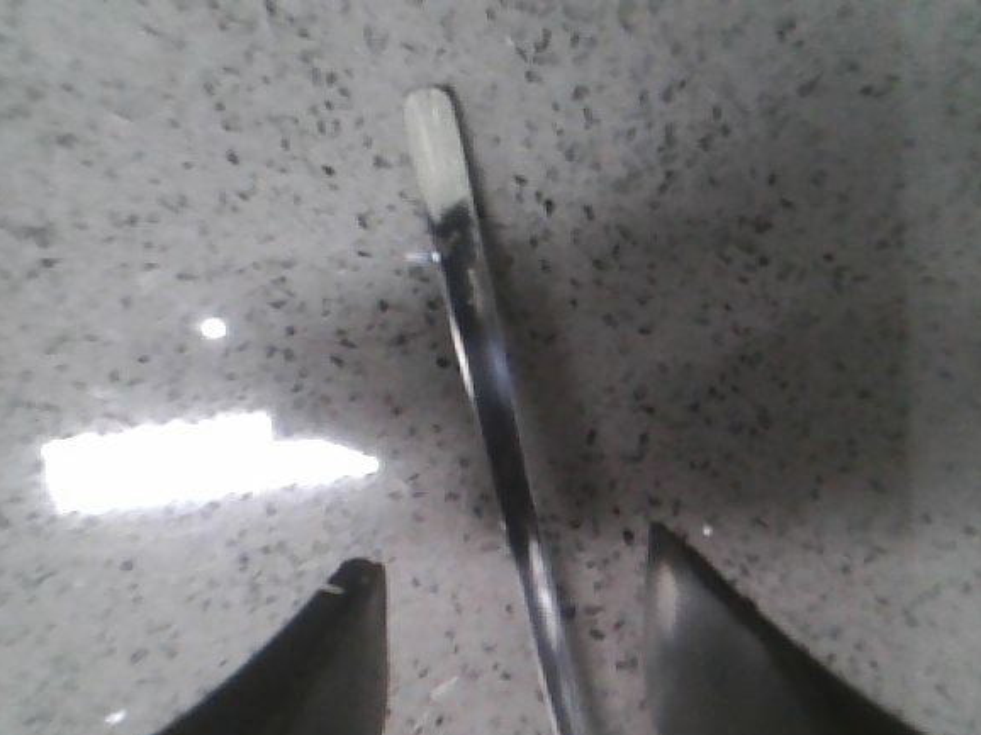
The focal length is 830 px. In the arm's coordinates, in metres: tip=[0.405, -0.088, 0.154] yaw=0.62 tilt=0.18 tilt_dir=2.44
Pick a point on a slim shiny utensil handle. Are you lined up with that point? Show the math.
Slim shiny utensil handle: at (437, 151)
Spot straight below the gripper: (534, 519)
Offset right in the picture ≈ -0.015 m
Offset up in the picture ≈ 0.066 m
Picture right, in the arm's axes = (cos(yaw), sin(yaw)) = (cos(0.62), sin(0.62)) = (0.814, 0.581)
Picture up, in the arm's axes = (-sin(yaw), cos(yaw)) = (-0.581, 0.814)
Move = offset right * picture right + offset up * picture up = -0.015 * (0.814, 0.581) + 0.066 * (-0.581, 0.814) = (-0.051, 0.045) m
Goal = tip + move = (0.405, -0.088) + (-0.051, 0.045) = (0.354, -0.043) m
Length of the move = sqrt((-0.051)^2 + 0.045^2) = 0.068 m
Lined up (within 0.02 m)? 0.068 >= 0.02, so no
